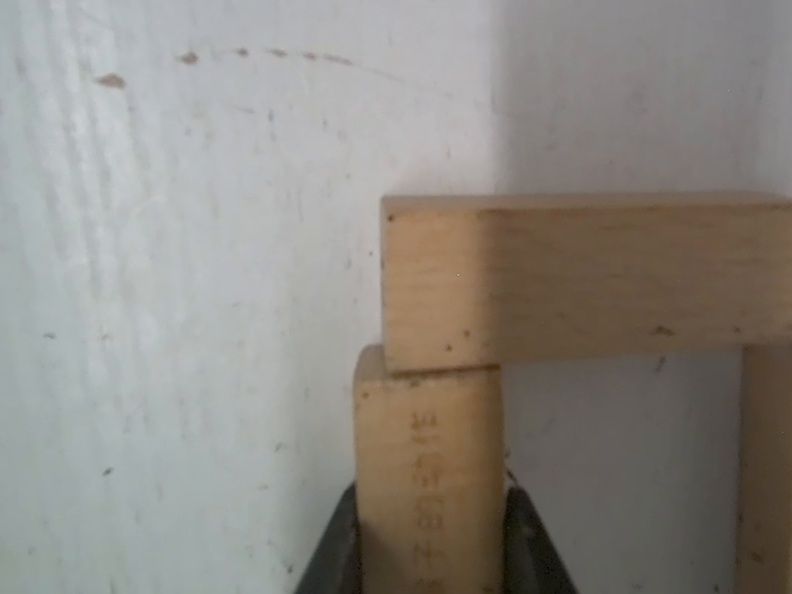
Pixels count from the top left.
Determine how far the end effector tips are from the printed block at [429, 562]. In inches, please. It measures 0.5 inches.
